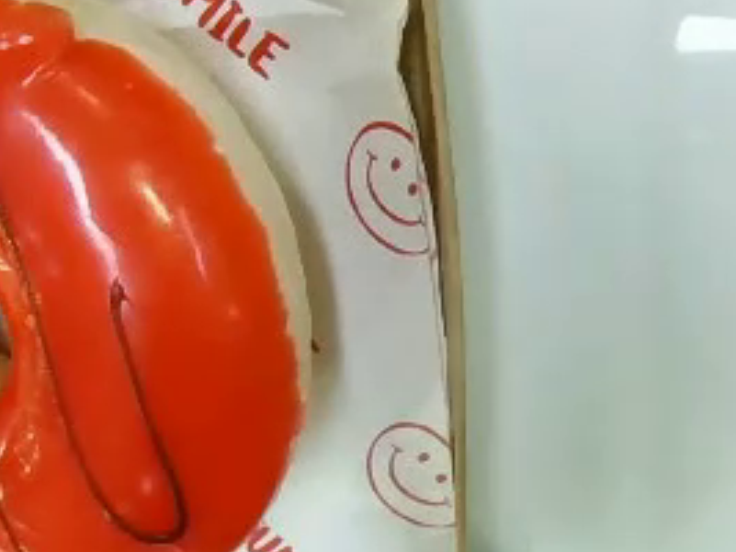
Depth estimate for the red-glazed donut @ x=106, y=227, please. In cm, please. 11.5
Depth estimate for pixel x=128, y=525, please. In cm, please. 12.6
what's the real distance pixel x=128, y=525 to pixel x=321, y=23
In cm, please. 6.9
How far does the camera sit from pixel x=321, y=23? In cm, please. 12.5
Checking: how far is pixel x=235, y=434 from my camera right now? In cm, please. 12.3
Please tell me the depth of pixel x=417, y=382 as seen from the camera. In cm, please. 14.2
